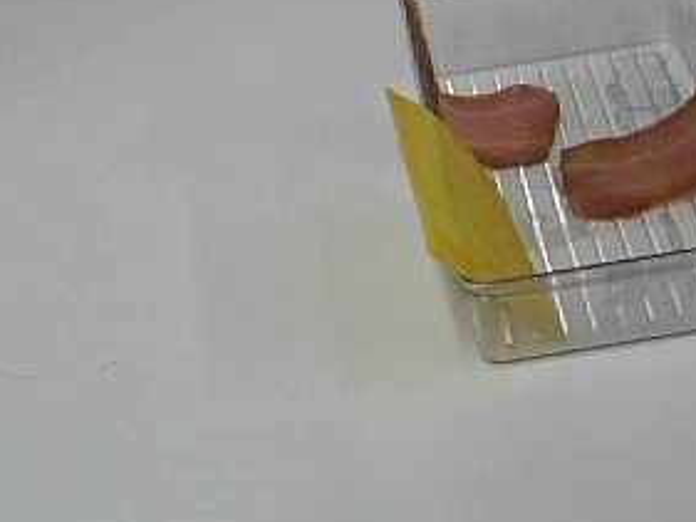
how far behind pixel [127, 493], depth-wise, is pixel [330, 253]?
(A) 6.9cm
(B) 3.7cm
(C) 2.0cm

(A) 6.9cm

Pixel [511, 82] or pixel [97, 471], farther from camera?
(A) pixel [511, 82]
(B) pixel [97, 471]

(A) pixel [511, 82]

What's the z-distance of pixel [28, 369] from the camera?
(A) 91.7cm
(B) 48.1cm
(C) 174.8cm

(B) 48.1cm

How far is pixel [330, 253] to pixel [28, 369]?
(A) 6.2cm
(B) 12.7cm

(B) 12.7cm

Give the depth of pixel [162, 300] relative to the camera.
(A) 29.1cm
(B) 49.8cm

(B) 49.8cm

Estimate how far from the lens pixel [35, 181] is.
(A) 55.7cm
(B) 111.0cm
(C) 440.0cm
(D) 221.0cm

(A) 55.7cm

